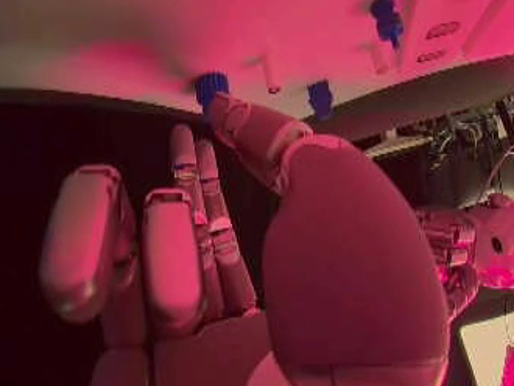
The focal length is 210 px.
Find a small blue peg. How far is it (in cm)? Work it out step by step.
Pixel: (209, 87)
Opposite edges: (198, 100), (224, 74)
Size in pixels = √((224 − 198)² + (100 − 74)²) = 37 px
Actual size ≈ 2.0 cm
Depth = focal length × actual size ÷ size in pixels = 210 × 2.0 ÷ 37 = 11.4 cm
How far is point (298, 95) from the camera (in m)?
0.190
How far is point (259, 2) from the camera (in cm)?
7.7
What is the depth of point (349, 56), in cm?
13.4
